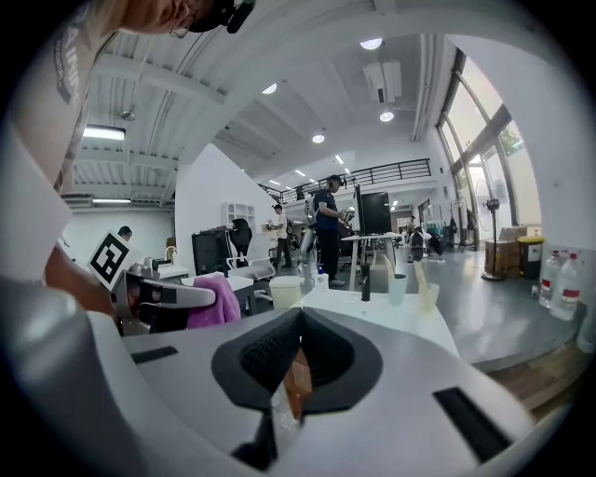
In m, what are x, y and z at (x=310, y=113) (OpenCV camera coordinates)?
(0.353, -4.876, 4.328)

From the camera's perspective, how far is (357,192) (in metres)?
1.197

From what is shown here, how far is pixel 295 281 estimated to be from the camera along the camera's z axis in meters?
1.216

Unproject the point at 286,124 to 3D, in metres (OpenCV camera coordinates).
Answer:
(-0.624, -4.781, 4.849)

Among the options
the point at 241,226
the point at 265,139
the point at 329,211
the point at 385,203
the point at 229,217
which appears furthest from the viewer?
the point at 265,139

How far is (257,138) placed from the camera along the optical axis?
214.85 inches

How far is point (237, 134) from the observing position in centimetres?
505.7

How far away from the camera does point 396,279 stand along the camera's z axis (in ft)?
1.640

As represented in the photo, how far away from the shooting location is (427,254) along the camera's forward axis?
9.454 ft

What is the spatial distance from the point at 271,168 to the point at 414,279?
788.6 cm

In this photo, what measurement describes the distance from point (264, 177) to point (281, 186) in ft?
3.737

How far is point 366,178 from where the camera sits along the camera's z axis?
18.379ft

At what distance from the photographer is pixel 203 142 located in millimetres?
1667

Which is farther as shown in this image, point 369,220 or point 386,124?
point 386,124

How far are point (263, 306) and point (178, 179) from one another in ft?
8.945

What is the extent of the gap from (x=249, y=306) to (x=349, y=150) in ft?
22.654

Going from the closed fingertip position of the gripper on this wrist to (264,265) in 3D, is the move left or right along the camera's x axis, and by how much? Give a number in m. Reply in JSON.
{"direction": "left", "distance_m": 0.428}

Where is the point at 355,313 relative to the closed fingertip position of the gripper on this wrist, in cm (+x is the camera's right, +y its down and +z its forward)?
(22.3, 24.4, 40.0)

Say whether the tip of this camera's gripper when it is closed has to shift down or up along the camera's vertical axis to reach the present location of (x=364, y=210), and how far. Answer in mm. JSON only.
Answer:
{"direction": "up", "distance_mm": 378}

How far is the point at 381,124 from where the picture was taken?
4.399 metres

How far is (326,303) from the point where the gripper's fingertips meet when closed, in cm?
58.3

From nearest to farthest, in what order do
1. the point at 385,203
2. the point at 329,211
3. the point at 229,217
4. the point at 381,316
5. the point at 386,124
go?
the point at 381,316, the point at 385,203, the point at 329,211, the point at 229,217, the point at 386,124

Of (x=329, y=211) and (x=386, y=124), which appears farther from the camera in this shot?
(x=386, y=124)

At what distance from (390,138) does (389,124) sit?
59.0cm

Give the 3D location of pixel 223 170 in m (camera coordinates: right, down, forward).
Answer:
(-2.240, -1.988, 3.528)

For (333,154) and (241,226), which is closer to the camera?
(241,226)

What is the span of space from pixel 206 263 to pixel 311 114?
6086 mm
